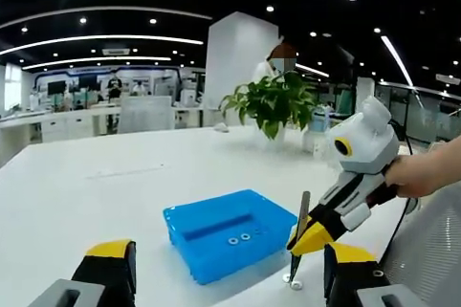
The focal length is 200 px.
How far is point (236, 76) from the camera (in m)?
3.05
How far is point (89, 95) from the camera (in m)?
4.03
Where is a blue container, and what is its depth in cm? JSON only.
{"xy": [222, 234], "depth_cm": 30.9}
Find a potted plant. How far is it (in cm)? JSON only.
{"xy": [276, 100], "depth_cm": 73.2}
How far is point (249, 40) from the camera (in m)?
3.02
